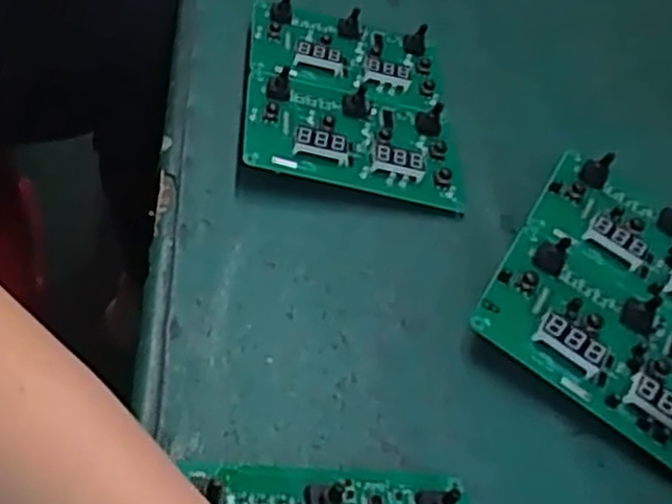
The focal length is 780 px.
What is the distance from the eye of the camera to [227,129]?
585 millimetres

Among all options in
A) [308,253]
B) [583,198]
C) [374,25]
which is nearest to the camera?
[308,253]

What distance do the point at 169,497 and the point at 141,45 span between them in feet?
2.023

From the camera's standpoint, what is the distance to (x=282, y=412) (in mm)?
465

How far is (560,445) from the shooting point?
1.633ft

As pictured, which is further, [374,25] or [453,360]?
[374,25]

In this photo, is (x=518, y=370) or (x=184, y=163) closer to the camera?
(x=518, y=370)

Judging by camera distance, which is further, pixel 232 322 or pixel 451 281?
pixel 451 281

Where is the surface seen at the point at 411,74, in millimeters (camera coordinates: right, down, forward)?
(61, -148, 658)

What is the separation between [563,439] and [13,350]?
0.324m

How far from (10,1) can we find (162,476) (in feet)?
2.193

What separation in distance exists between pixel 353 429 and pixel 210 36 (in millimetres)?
360

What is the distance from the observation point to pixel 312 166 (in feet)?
1.847

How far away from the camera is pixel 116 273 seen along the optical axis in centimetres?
100.4

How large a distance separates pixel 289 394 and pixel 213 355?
1.97 inches

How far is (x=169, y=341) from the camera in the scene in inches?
18.66

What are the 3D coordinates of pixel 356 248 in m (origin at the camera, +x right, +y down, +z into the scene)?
(0.012, -0.003, 0.551)

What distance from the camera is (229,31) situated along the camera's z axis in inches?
26.15

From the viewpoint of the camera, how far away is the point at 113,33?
32.22 inches

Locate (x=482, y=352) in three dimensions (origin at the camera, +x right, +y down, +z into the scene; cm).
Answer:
(8.8, 6.0, 52.2)

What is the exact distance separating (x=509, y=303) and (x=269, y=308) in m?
0.150

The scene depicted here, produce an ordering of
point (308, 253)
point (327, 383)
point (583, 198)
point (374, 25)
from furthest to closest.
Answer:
point (374, 25)
point (583, 198)
point (308, 253)
point (327, 383)

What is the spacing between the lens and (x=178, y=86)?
2.002ft
